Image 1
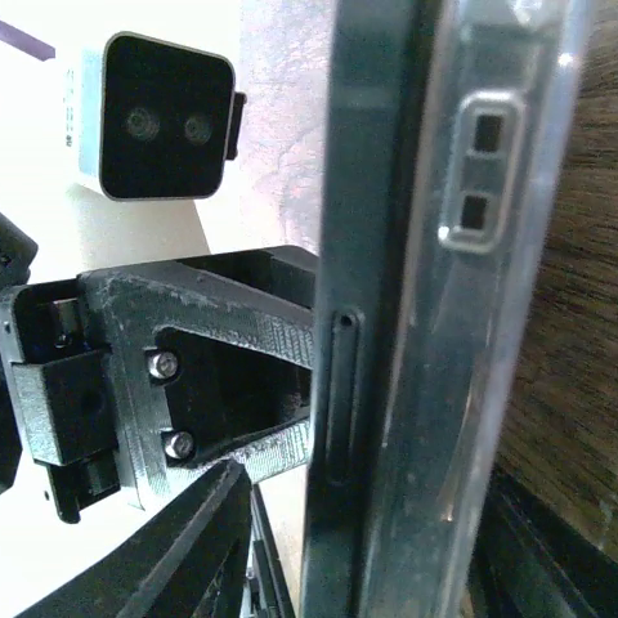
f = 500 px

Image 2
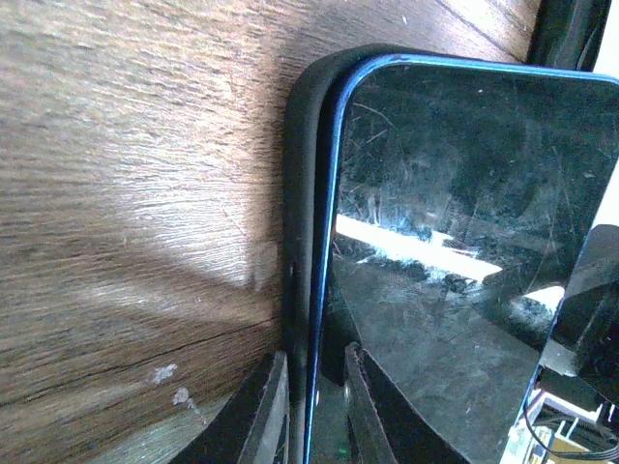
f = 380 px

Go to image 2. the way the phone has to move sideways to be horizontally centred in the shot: left.
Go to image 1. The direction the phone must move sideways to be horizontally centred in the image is left.
